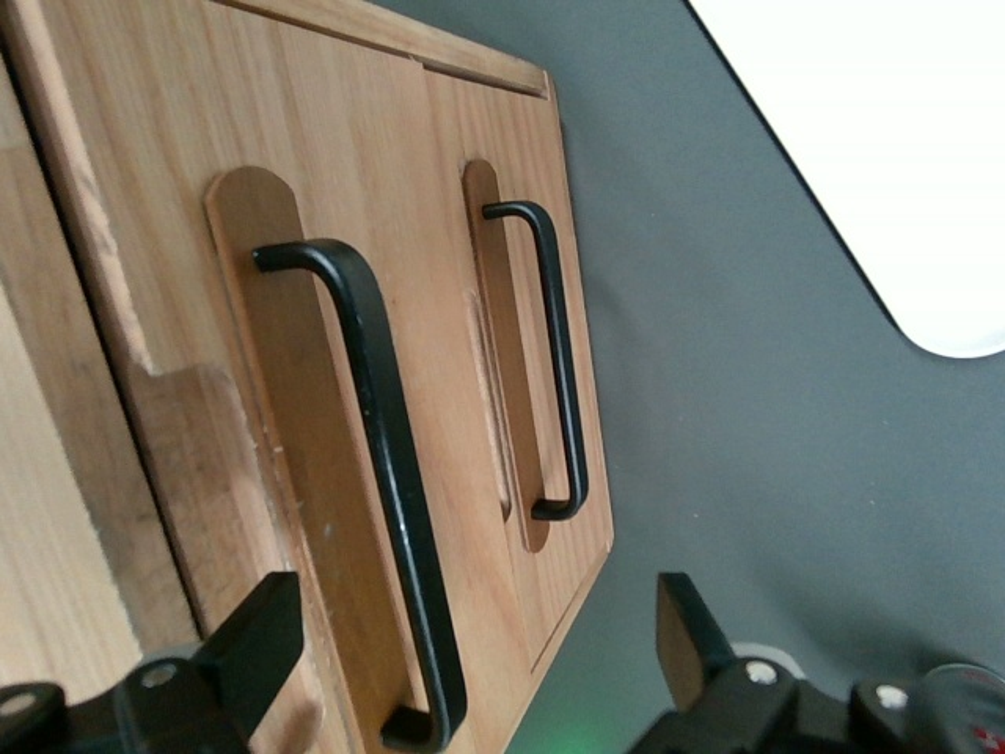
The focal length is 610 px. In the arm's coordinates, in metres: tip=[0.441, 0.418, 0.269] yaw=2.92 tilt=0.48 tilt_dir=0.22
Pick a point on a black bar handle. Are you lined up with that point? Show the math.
Black bar handle: pixel (336, 263)
Going straight down, the gripper lands at: (683, 325)
Error right in the picture ≈ -0.043 m
Error up in the picture ≈ 0.078 m
Picture right, in the arm's axes = (cos(yaw), sin(yaw)) = (cos(2.92), sin(2.92)) = (-0.976, 0.220)
Picture up, in the arm's axes = (-sin(yaw), cos(yaw)) = (-0.220, -0.976)
Move = error right × picture right + error up × picture up = -0.043 × (-0.976, 0.220) + 0.078 × (-0.220, -0.976) = (0.025, -0.086) m
Target = tip + move = (0.441, 0.418) + (0.025, -0.086) = (0.466, 0.332) m
Distance to move = √(0.025² + (-0.086)²) = 0.090 m
Lined up (within 0.02 m)? 0.090 ≥ 0.02, so no
